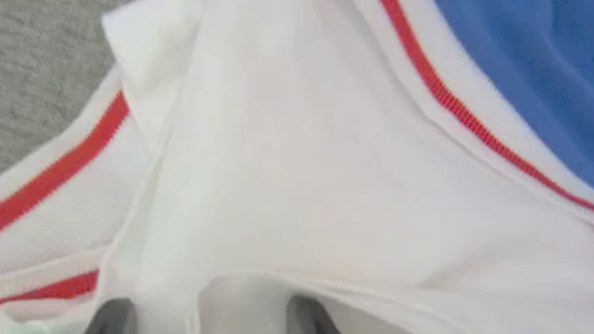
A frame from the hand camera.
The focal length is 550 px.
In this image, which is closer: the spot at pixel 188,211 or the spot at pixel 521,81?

The spot at pixel 188,211.

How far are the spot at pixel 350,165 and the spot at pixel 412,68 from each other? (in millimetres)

~30 millimetres

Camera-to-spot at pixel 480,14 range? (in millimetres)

It's 158 millimetres away.

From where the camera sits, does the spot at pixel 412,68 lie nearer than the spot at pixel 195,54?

no

